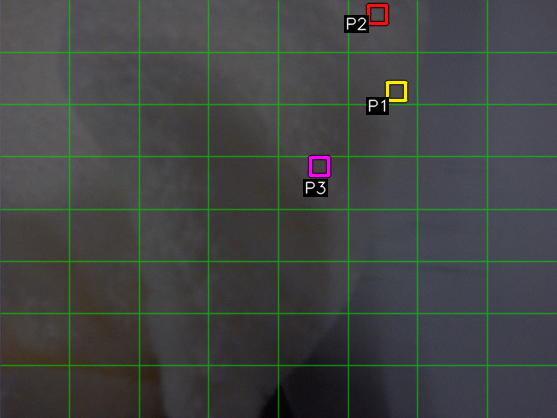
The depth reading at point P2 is 13cm.
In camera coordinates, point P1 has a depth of 13cm.
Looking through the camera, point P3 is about 12cm away.
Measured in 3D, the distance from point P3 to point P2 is 5cm.
